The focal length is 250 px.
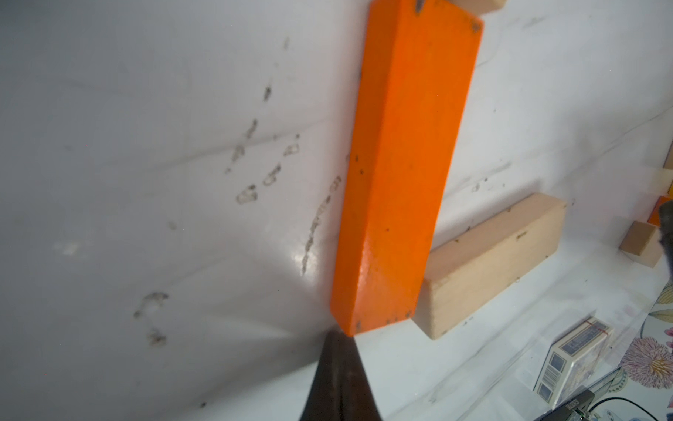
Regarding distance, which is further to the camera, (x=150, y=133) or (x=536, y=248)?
(x=536, y=248)

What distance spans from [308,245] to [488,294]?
0.278ft

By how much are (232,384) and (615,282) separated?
0.394 m

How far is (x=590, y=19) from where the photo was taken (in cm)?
10.1

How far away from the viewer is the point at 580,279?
21.1 centimetres

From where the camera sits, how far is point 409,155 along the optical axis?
0.067 metres

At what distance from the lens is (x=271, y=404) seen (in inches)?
3.70

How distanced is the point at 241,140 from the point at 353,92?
0.032 metres

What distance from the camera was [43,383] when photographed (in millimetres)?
59

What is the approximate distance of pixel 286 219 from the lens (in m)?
0.072

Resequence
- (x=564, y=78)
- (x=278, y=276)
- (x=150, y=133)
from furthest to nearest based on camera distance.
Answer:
(x=564, y=78) → (x=278, y=276) → (x=150, y=133)

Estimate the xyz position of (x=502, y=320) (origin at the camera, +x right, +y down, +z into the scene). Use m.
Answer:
(0.108, 0.067, 0.162)

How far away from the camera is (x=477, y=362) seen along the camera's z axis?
167 millimetres

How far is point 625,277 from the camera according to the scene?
0.287 meters

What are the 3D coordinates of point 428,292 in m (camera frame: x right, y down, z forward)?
(0.034, 0.028, 0.092)

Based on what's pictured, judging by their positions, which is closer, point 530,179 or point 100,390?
point 100,390

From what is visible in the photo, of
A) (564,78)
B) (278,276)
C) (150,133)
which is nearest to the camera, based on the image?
(150,133)

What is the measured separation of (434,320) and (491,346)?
109mm

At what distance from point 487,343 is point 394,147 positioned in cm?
16.2

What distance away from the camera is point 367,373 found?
115 mm

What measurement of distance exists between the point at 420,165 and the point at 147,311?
8.0cm

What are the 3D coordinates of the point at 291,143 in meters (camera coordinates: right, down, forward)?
(-0.012, -0.016, 0.065)

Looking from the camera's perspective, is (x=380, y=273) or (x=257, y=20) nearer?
(x=257, y=20)
